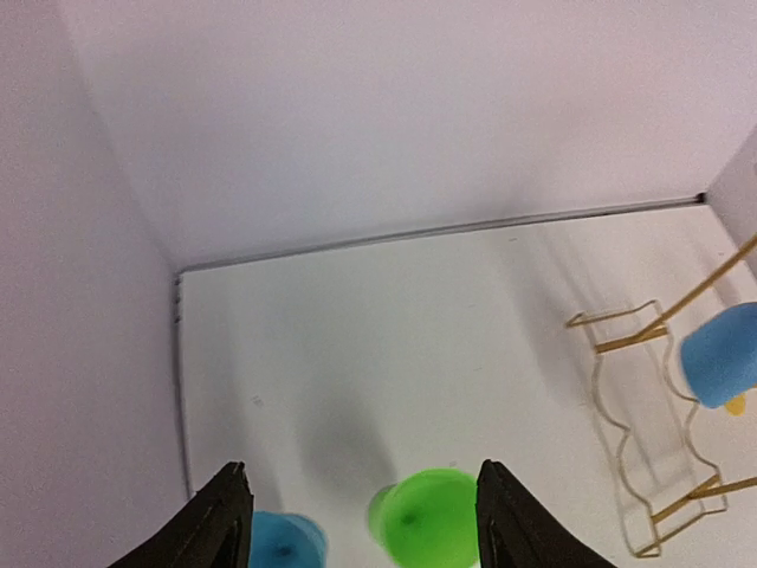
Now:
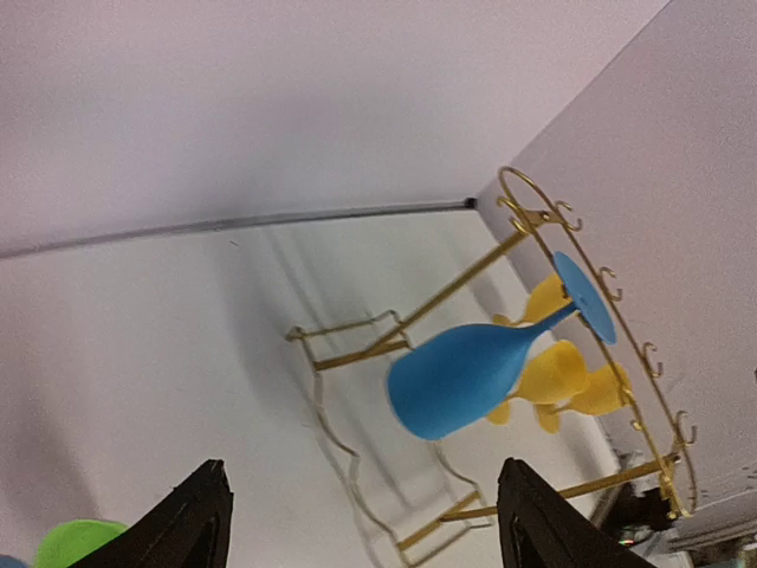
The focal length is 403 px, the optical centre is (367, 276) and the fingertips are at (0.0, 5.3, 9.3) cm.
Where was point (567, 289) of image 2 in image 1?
out of view
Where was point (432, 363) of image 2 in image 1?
[719, 339]
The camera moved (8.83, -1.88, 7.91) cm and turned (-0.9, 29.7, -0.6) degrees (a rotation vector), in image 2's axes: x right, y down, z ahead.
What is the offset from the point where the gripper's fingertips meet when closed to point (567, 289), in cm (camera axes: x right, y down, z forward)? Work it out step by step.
In image 1: out of view, so can't triangulate
Depth by eye ≈ 22.6 cm
Right of the camera ≈ 12.2 cm
Down from the camera ≈ 0.8 cm
From the fingertips = (right, down, depth) - fingertips = (12.2, 0.8, 22.6) - (0.0, 5.3, 9.3) = (12.2, -4.5, 13.3) cm
Between the fingers? no
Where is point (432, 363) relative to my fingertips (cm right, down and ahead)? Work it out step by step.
In image 1: (719, 339)
Lens distortion: too large to triangulate
Depth by eye ≈ 31.0 cm
Right of the camera = (x - centre x) · depth / focal length = (432 - 367) · 31.0 / 403 = 5.0 cm
Down from the camera = (y - centre y) · depth / focal length = (363 - 276) · 31.0 / 403 = 6.7 cm
From the fingertips = (right, down, depth) - fingertips = (5.0, 6.7, 31.0) - (0.0, 5.3, 9.3) = (5.0, 1.4, 21.7) cm
Between the fingers? no
